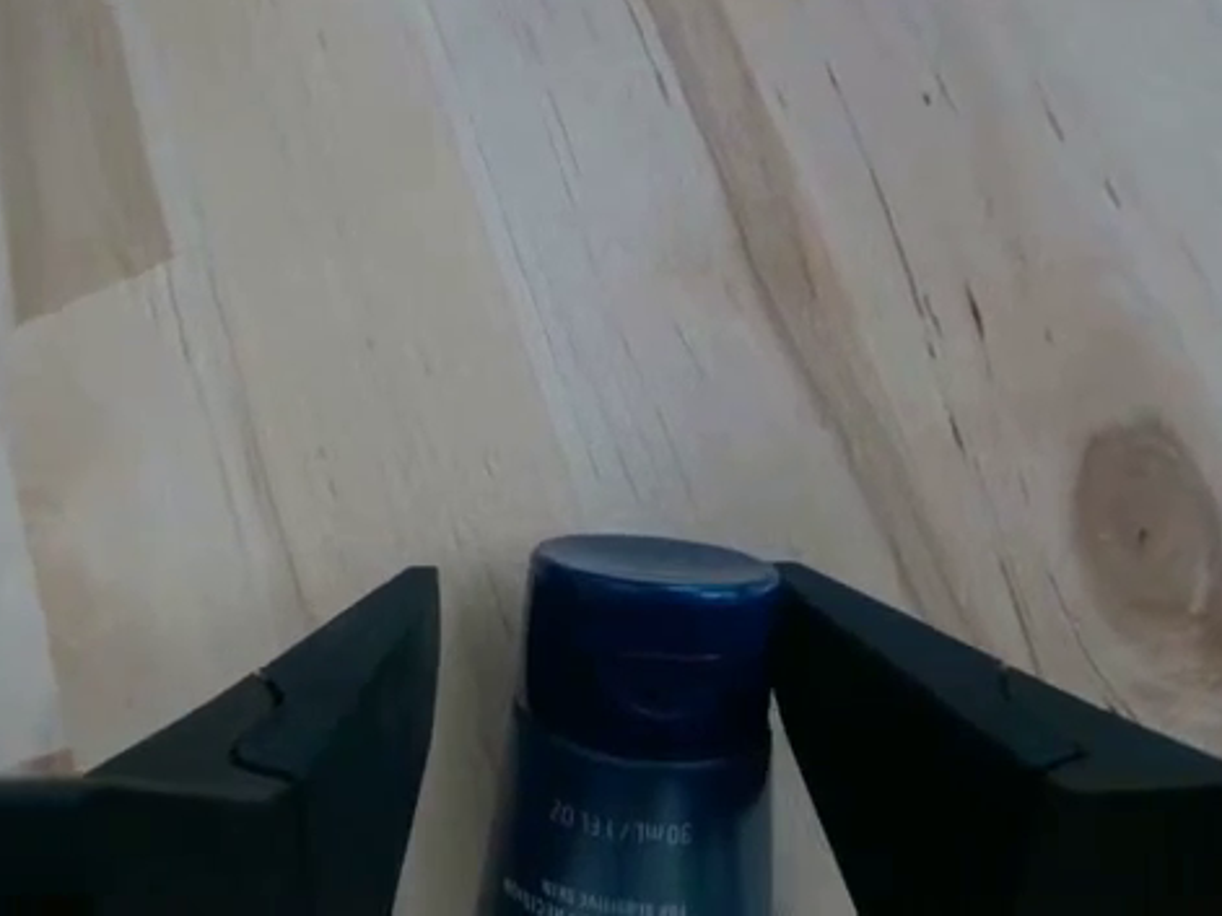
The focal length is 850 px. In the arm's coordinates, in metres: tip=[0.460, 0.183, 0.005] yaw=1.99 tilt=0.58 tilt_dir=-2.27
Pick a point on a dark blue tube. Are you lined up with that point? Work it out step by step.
Dark blue tube: pixel (636, 696)
Spot straight below the gripper: (617, 591)
Offset right in the image ~ 0.005 m
Offset up in the image ~ -0.010 m
Image right, in the arm's axes = (cos(yaw), sin(yaw)) = (cos(1.99), sin(1.99)) = (-0.407, 0.913)
Image up, in the arm's axes = (-sin(yaw), cos(yaw)) = (-0.913, -0.407)
Move = offset right * image right + offset up * image up = 0.005 * (-0.407, 0.913) + (-0.010) * (-0.913, -0.407) = (0.007, 0.009) m
Goal = tip + move = (0.460, 0.183) + (0.007, 0.009) = (0.467, 0.192) m
Distance to move = sqrt(0.007**2 + 0.009**2) = 0.011 m
Lined up (within 0.02 m)? 0.011 < 0.02, so yes
